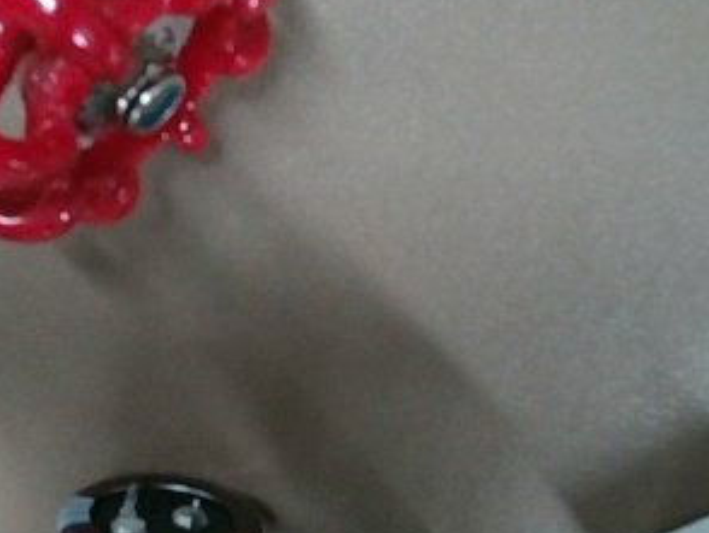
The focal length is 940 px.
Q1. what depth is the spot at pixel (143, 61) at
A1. 10.4 centimeters, roughly.

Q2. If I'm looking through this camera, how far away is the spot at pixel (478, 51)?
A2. The spot at pixel (478, 51) sits about 13.9 centimeters away.

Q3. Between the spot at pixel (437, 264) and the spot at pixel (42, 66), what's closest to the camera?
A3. The spot at pixel (42, 66) is in front.

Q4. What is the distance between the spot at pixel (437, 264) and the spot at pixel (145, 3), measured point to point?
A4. Around 6.6 centimeters, point to point.

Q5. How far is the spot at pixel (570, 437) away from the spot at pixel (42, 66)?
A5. Best guess: 10.0 centimeters.

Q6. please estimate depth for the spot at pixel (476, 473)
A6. I'd estimate 15.2 centimeters.

